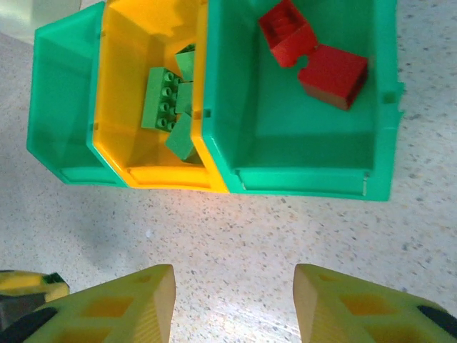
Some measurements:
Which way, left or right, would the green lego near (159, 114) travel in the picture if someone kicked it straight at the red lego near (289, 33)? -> Right
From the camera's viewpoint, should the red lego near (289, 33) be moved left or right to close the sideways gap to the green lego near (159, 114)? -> Left
